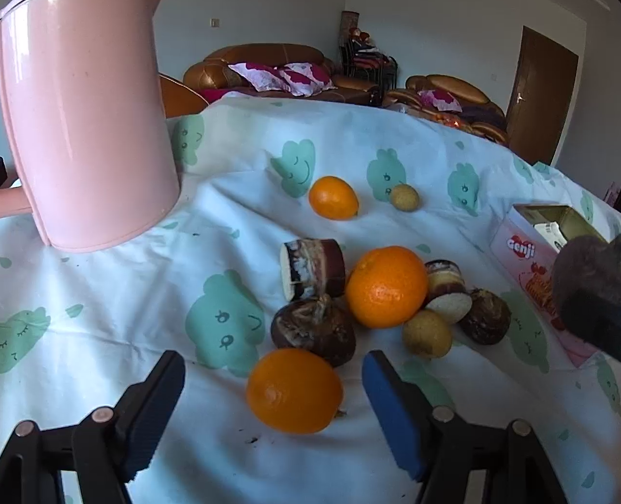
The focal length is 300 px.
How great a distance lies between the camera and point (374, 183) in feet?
0.936

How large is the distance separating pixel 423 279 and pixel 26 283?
271mm

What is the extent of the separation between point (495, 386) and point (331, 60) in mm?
4228

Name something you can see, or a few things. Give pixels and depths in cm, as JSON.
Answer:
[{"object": "tablecloth", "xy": [88, 335], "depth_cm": 12.5}, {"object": "orange", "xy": [294, 390], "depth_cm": 10.1}]

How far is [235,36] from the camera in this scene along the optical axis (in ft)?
7.386

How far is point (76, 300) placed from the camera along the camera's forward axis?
142mm

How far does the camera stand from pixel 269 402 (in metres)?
0.100

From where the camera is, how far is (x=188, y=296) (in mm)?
159

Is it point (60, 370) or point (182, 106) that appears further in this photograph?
point (182, 106)

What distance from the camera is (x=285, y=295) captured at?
0.165m

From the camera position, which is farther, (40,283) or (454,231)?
(454,231)

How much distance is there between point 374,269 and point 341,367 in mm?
52

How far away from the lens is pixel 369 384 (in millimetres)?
102

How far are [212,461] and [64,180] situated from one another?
19.7 cm

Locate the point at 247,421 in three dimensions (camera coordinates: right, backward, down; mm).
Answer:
(-26, -110, 73)

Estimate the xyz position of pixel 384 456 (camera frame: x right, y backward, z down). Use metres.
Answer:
(0.036, -0.105, 0.088)

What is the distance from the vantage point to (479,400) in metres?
0.128

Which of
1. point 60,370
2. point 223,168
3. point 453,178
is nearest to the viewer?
point 60,370
